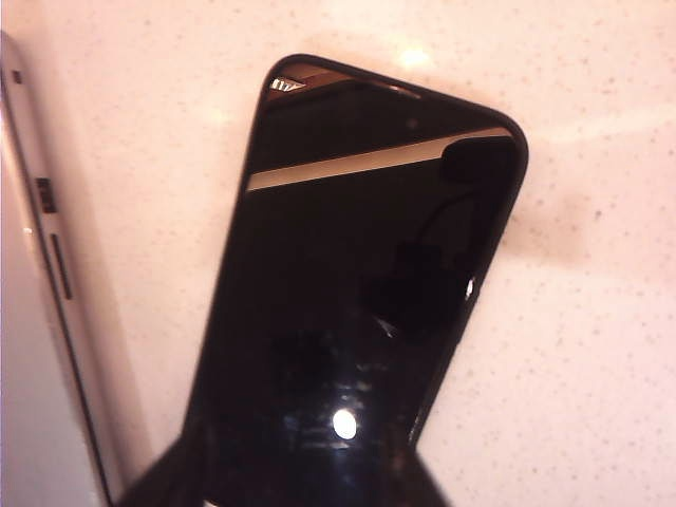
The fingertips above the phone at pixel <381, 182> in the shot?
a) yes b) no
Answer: b
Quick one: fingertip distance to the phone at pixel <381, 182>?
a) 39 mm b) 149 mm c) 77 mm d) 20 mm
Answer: c
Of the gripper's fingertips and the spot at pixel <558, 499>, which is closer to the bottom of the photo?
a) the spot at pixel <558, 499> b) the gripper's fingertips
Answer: a
